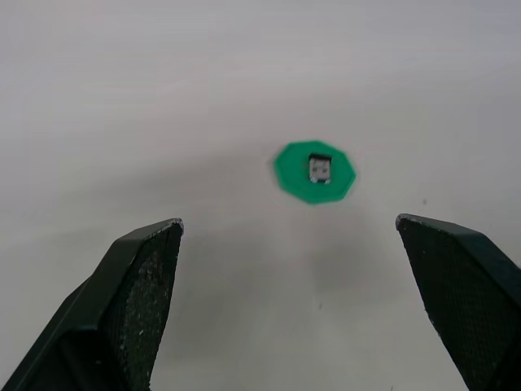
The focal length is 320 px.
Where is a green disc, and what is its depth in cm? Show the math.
Position in the image: (293, 173)
Endpoints: (279, 154), (349, 188)
Size in the image = √((349 − 279)² + (188 − 154)²) = 78 px
Real size ≈ 4.9 cm
Depth = focal length × real size / size in the image = 320 × 4.9 / 78 = 20.1 cm
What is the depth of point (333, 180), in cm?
19.4
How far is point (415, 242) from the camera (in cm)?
9.2
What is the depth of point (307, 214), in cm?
17.6
